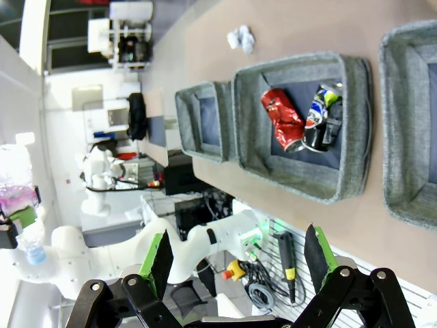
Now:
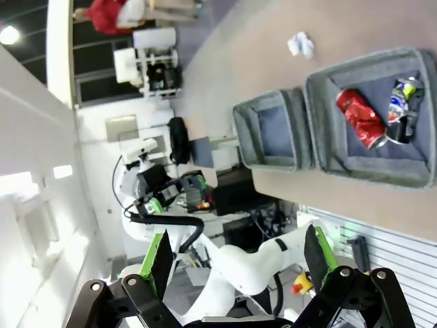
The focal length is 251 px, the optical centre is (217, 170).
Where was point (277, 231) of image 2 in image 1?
[227, 214]
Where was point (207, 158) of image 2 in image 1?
[161, 136]
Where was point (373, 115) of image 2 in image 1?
[295, 117]
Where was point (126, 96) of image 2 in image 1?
[96, 66]
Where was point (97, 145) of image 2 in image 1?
[62, 113]
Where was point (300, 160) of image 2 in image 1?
[227, 152]
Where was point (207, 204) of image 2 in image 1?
[157, 183]
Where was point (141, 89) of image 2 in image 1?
[110, 60]
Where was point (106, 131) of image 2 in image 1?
[71, 100]
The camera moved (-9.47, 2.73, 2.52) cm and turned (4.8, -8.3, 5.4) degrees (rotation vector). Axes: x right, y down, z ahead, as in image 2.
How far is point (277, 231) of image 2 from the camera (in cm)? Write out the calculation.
Same point in image 1: (227, 214)
Lens distortion: small
Corrected for the turn = (227, 214) rotated by (-4.8, 8.3, -5.4) degrees = (270, 234)
Shift in x = 270 - 277 = -7 px, too small to triangulate
Depth ≈ 262.5 cm
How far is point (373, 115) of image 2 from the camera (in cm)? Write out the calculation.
Same point in image 1: (295, 117)
Lens distortion: too large to triangulate
Depth ≈ 40.9 cm
